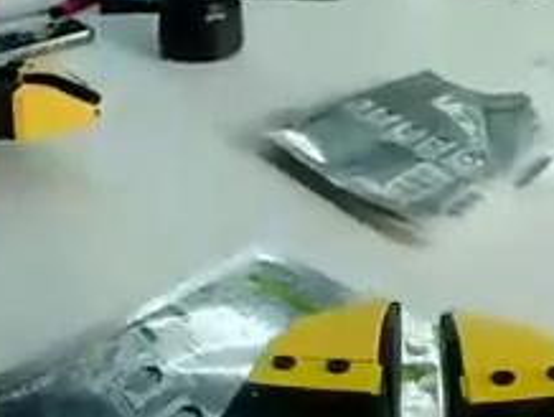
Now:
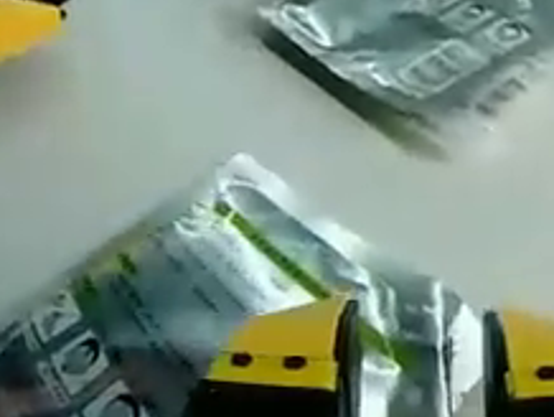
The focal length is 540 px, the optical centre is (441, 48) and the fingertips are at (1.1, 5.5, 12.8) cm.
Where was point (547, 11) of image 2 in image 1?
[498, 143]
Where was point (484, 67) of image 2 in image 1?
[450, 183]
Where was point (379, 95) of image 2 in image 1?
[370, 199]
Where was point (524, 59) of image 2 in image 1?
[481, 178]
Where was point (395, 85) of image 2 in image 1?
[382, 193]
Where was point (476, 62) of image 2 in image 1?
[444, 180]
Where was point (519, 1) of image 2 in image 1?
[475, 136]
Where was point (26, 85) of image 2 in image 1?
[45, 164]
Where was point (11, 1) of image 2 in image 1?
[50, 92]
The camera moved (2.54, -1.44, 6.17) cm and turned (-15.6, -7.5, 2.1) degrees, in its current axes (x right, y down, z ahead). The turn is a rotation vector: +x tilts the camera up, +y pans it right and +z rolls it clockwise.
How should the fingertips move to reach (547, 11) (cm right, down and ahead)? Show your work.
Same point in image 1: (498, 143)
Lens distortion: small
Corrected for the turn = (498, 143) rotated by (15.6, 7.5, -2.1) degrees = (571, -8)
Parallax in x = 571 - 547 = 24 px
Pixels from centre = 571 - 441 = 130 px
Depth = (focal length * move right - pixels from centre * move ahead) / parallax = (540 * 2.54 - 130 * 6.17) / 24 = (1371.6 - 802.1) / 24 = 569.5 / 24 = 23.7 cm
Right of the camera = (x - centre x) * depth / focal length = (547 - 441) * 23.7 / 540 = 4.7 cm
Down from the camera = (y - centre y) * depth / focal length = (11 - 48) * 23.7 / 540 = -1.6 cm
Offset = (right, down, depth) - fingertips = (4.7, -1.6, 23.7) - (1.1, 5.5, 12.8) = (3.6, -7.1, 10.9) cm
Is that point where the fingertips would close? no
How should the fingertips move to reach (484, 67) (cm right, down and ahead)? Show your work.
Same point in image 1: (450, 183)
Lens distortion: small
Corrected for the turn = (450, 183) rotated by (15.6, 7.5, -2.1) degrees = (523, 32)
Parallax in x = 523 - 484 = 39 px
Pixels from centre = 523 - 441 = 82 px
Depth = (focal length * move right - pixels from centre * move ahead) / parallax = (540 * 2.54 - 82 * 6.17) / 39 = (1371.6 - 505.94) / 39 = 865.66 / 39 = 22.2 cm
Right of the camera = (x - centre x) * depth / focal length = (484 - 441) * 22.2 / 540 = 1.8 cm
Down from the camera = (y - centre y) * depth / focal length = (67 - 48) * 22.2 / 540 = 0.8 cm
Offset = (right, down, depth) - fingertips = (1.8, 0.8, 22.2) - (1.1, 5.5, 12.8) = (0.7, -4.7, 9.4) cm
Is that point where the fingertips would close? no
